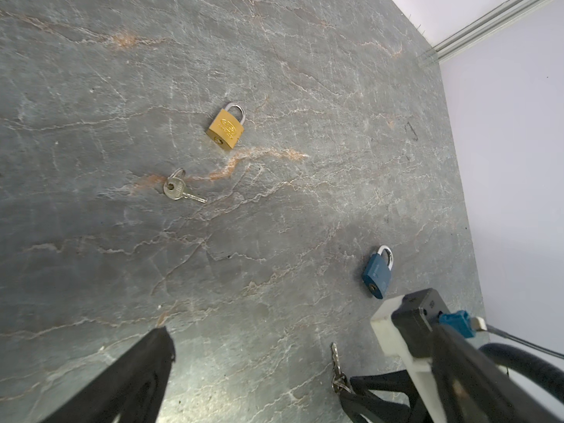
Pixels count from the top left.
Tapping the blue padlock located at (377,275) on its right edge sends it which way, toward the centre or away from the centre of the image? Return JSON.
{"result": "toward the centre"}
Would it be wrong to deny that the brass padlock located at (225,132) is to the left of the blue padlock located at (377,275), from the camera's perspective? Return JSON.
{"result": "yes"}
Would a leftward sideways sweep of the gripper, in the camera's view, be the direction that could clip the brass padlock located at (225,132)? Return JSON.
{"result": "yes"}
